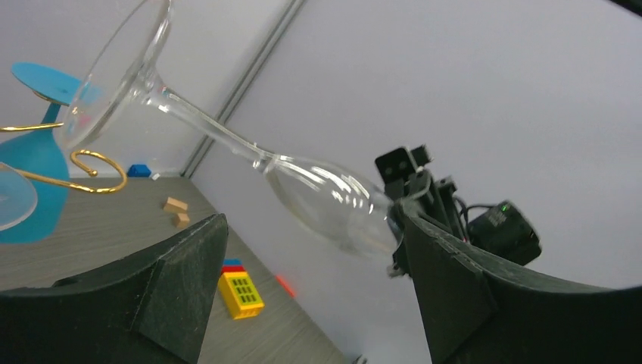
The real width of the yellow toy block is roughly 71 mm.
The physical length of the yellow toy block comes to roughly 106 mm.
